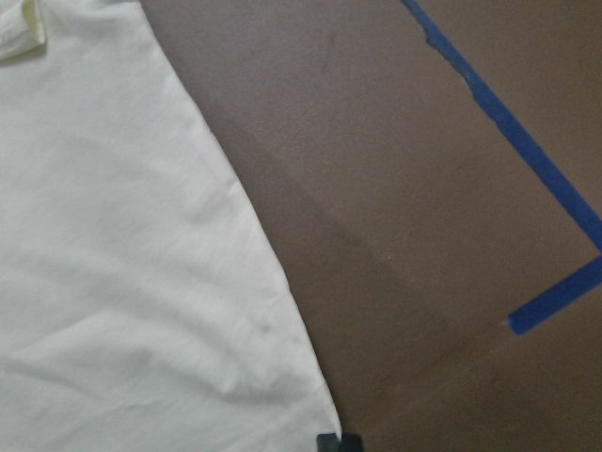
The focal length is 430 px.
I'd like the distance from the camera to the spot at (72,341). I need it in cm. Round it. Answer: 22
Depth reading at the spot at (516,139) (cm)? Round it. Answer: 22
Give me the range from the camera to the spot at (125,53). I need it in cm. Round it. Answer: 25
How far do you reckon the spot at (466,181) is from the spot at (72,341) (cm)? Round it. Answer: 21
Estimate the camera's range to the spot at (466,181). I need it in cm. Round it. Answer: 21
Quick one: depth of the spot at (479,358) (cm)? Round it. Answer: 20
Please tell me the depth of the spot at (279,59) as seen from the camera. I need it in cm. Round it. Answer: 24
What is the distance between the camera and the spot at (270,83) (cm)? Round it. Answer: 24
